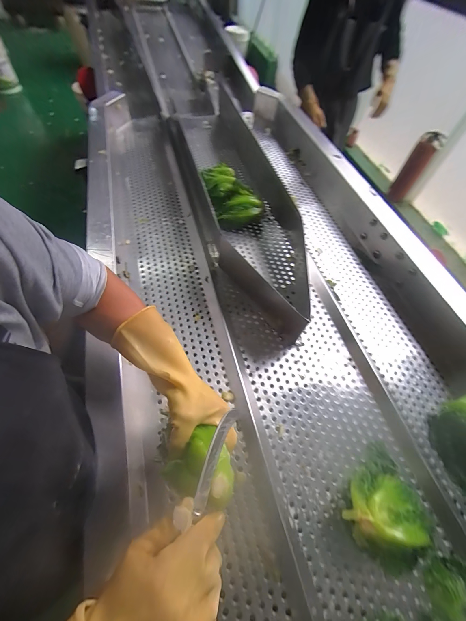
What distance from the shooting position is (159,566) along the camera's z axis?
229 millimetres

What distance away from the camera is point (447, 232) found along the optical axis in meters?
1.571

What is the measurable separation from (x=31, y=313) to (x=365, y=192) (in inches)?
37.47

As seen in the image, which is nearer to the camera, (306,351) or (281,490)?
(281,490)

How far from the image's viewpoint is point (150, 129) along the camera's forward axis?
45.80 inches

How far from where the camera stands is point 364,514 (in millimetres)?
432

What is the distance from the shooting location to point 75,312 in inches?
14.72

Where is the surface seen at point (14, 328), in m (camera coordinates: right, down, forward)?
(-0.210, 0.017, 0.244)

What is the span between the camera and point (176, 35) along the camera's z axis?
1.891 metres

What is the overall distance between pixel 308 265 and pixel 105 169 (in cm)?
73.2

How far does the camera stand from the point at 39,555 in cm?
26.6

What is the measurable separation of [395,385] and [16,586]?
72.5cm

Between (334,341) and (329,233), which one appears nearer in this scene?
(334,341)

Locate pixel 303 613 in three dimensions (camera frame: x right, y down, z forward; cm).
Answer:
(11.4, 48.7, 40.8)

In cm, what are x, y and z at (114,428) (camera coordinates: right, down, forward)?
(-23.7, 23.5, 50.8)

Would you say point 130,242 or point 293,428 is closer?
point 293,428

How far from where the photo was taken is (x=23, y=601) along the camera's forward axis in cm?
26.0

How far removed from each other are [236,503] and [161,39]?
8.256 ft

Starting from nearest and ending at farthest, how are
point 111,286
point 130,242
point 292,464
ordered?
point 111,286
point 292,464
point 130,242

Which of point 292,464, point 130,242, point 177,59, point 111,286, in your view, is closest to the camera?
point 111,286

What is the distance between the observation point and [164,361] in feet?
1.257

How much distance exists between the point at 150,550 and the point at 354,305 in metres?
0.697

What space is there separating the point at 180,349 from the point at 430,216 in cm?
191.7
